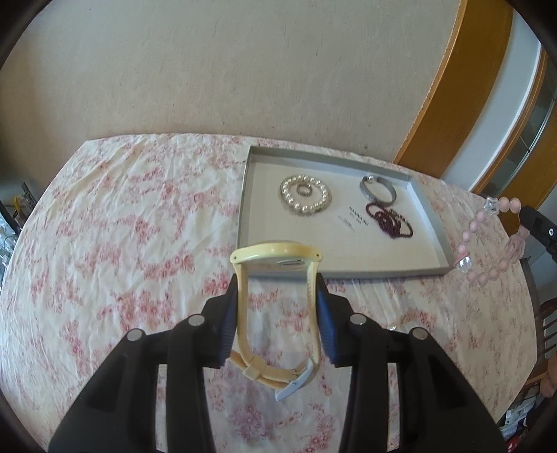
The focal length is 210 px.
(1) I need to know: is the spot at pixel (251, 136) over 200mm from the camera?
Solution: Yes.
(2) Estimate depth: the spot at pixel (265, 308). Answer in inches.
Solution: About 7.4in.
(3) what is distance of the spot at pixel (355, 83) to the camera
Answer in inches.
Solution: About 11.4in.
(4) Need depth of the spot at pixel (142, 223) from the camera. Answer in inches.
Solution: About 8.6in.
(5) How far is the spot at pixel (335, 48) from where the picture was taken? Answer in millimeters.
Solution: About 241mm.
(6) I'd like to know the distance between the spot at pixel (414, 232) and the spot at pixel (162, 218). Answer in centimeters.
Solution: About 35.4cm.
